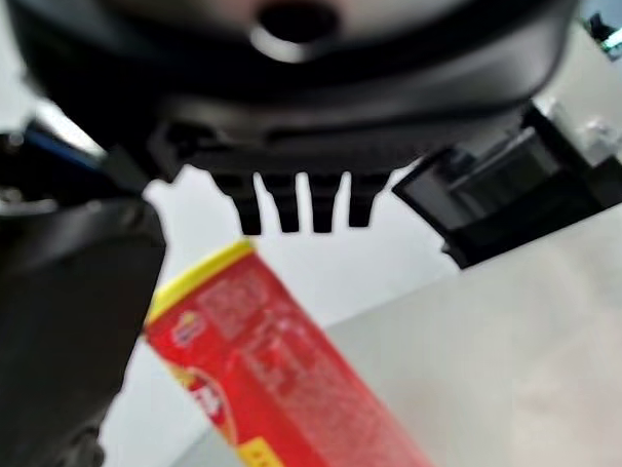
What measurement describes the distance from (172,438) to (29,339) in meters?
0.79

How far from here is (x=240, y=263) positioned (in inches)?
5.51

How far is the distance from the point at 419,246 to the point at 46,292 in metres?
1.30

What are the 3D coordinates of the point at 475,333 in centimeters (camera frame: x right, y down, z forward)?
(18.9, 11.4, 35.0)

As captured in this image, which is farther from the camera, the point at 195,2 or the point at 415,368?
the point at 415,368

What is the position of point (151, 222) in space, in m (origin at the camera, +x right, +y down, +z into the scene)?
(-0.036, -0.002, 0.070)

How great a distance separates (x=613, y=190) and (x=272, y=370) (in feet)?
3.61

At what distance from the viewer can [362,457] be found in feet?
0.40

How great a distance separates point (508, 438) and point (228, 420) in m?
0.20

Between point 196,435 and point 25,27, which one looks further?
point 196,435

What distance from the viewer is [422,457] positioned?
13.1 centimetres

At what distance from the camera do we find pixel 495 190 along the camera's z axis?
0.99 m

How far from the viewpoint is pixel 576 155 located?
83.5 centimetres

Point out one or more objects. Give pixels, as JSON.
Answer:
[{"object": "can", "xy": [285, 375]}]

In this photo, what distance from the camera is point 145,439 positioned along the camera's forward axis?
657 mm

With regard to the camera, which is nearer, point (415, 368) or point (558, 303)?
point (558, 303)

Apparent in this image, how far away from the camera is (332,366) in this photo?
129mm

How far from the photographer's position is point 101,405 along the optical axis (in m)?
0.08
